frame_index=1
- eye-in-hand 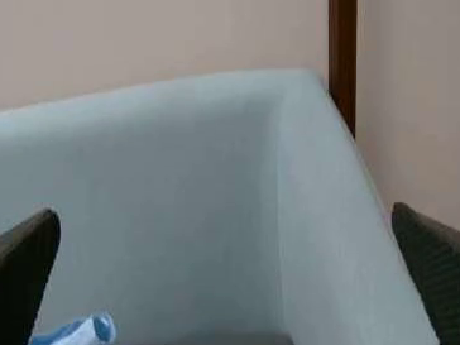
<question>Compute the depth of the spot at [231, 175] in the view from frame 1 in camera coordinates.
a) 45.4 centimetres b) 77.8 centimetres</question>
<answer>b) 77.8 centimetres</answer>
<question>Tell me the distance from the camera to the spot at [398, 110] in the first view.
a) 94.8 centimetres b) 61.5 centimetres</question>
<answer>a) 94.8 centimetres</answer>
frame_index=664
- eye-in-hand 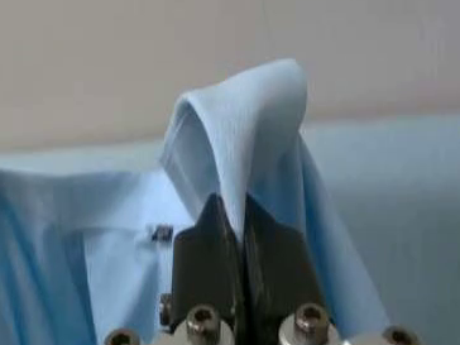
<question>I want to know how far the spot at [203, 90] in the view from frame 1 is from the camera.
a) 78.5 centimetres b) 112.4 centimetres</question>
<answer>a) 78.5 centimetres</answer>
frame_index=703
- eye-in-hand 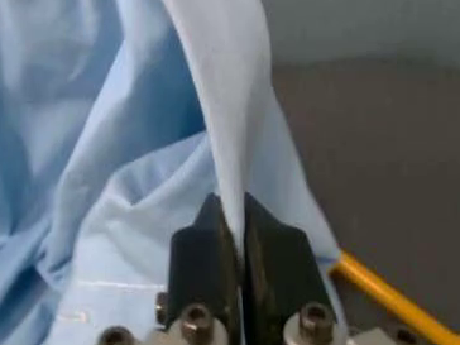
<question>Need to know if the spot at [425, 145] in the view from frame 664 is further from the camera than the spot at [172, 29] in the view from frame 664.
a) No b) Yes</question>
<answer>a) No</answer>
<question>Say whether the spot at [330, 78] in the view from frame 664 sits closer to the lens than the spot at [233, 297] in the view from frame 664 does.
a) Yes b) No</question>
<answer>b) No</answer>
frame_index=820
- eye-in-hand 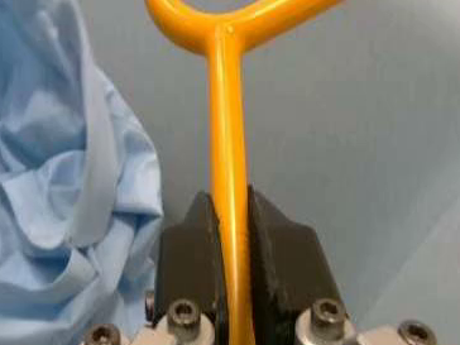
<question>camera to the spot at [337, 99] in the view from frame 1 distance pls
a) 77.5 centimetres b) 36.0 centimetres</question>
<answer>a) 77.5 centimetres</answer>
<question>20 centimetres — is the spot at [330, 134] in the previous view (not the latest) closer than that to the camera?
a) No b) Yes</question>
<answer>a) No</answer>
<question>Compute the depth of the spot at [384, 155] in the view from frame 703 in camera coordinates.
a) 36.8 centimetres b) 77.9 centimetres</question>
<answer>a) 36.8 centimetres</answer>
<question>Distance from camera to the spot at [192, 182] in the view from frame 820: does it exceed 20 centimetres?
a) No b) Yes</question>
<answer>b) Yes</answer>
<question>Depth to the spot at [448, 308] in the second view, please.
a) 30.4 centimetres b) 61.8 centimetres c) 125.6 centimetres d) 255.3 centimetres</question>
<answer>b) 61.8 centimetres</answer>
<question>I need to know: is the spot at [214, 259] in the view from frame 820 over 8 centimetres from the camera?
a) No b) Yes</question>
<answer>b) Yes</answer>
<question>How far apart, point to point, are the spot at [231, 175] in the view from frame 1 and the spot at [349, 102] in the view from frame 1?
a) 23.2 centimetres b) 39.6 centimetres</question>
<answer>a) 23.2 centimetres</answer>
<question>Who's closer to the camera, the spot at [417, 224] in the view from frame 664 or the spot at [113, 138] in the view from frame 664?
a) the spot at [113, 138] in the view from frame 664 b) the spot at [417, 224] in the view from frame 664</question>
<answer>b) the spot at [417, 224] in the view from frame 664</answer>
